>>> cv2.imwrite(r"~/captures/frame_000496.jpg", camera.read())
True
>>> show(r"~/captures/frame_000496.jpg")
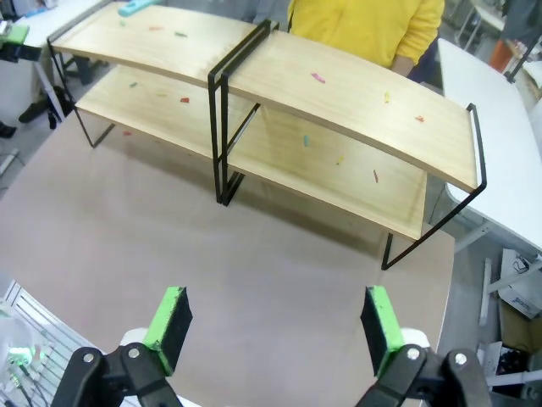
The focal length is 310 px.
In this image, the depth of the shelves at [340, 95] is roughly 16.5 inches.
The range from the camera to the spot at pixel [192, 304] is 23.0 inches.
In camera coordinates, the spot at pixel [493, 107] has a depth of 43.5 inches.
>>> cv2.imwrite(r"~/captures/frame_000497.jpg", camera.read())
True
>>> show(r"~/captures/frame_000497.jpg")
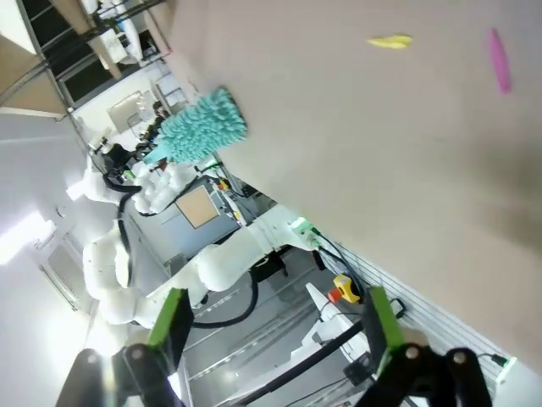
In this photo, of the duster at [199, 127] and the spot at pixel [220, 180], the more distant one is the spot at pixel [220, 180].
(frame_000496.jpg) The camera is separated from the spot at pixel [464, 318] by 58.7 inches.
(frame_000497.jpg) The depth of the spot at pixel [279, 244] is 35.9 inches.
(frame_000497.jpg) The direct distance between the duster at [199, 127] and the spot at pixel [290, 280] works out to 168.2 inches.
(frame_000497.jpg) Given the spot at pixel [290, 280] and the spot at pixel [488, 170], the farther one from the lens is the spot at pixel [290, 280].
